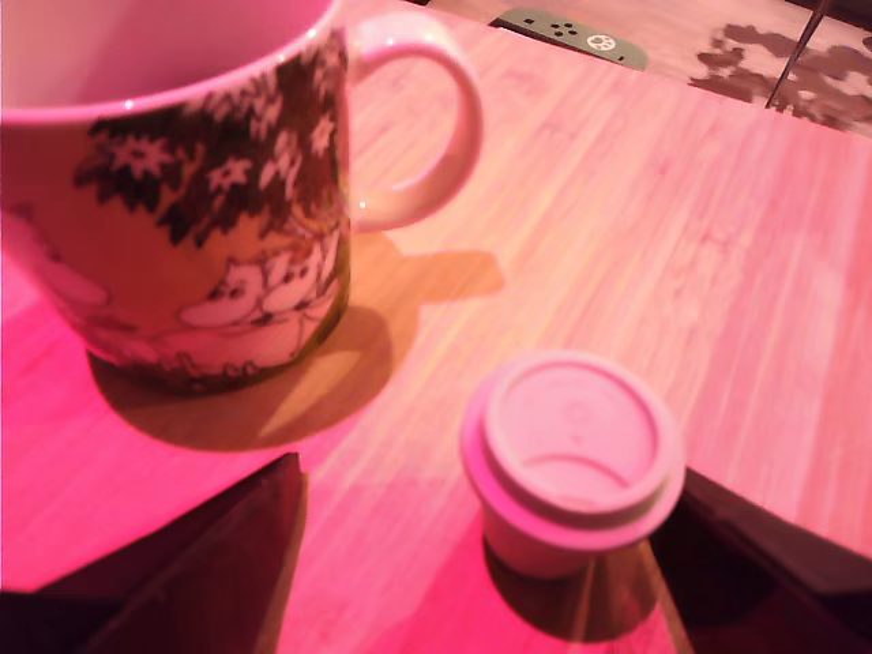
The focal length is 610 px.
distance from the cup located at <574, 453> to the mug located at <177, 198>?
0.075 meters.
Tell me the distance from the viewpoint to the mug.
0.099 meters.
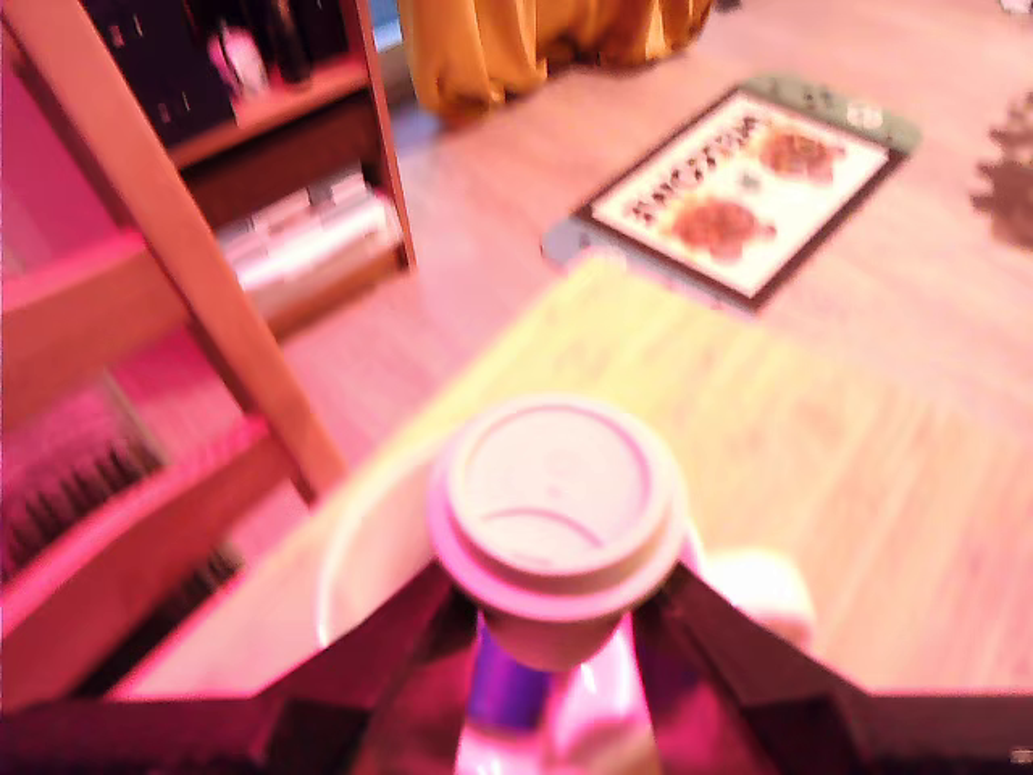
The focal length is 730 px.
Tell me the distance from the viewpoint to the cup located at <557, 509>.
0.096 meters.
